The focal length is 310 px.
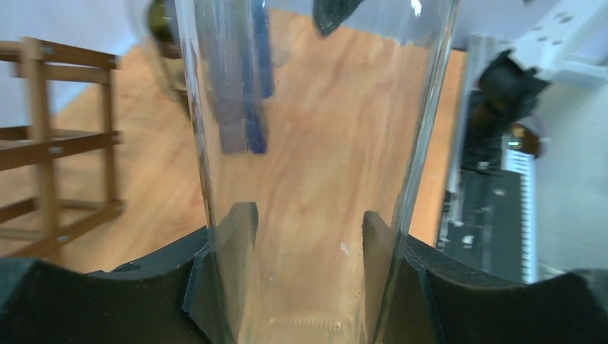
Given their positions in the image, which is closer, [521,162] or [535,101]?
[535,101]

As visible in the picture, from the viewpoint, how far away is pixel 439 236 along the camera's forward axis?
0.456m

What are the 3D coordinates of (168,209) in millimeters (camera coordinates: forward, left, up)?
(474, 216, -53)

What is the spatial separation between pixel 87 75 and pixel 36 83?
6.7 centimetres

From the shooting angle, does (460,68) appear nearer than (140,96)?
No

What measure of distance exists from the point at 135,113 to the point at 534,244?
705 millimetres

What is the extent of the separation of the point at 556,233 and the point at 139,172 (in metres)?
0.658

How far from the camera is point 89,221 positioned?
1.306ft

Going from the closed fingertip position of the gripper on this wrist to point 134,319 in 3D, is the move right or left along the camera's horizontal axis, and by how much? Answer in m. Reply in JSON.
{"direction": "left", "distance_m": 0.031}

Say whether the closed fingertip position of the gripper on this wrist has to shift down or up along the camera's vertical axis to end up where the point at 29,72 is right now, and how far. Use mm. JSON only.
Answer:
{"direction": "up", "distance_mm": 127}

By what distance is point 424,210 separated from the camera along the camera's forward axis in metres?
0.478

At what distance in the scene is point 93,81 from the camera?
0.398 m

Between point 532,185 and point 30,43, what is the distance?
27.43 inches

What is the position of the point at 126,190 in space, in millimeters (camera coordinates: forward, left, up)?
(491, 292, -24)

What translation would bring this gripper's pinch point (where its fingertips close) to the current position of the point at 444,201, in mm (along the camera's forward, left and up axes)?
(339, -215, -23)

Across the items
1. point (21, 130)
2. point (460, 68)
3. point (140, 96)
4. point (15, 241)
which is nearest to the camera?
point (15, 241)

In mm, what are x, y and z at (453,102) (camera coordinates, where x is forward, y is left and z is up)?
(610, -285, 143)

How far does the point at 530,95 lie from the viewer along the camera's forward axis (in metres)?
0.436

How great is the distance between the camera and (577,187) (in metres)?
0.501

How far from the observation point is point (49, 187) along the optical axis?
0.343 metres

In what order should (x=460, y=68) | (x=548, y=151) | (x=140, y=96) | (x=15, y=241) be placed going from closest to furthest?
1. (x=15, y=241)
2. (x=548, y=151)
3. (x=140, y=96)
4. (x=460, y=68)

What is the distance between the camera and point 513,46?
445 millimetres

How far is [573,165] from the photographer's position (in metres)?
0.526

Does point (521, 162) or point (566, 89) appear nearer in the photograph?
point (521, 162)

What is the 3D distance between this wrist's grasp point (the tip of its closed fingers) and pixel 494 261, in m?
0.399

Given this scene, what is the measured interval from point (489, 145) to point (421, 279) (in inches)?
22.02

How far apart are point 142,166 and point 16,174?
194mm
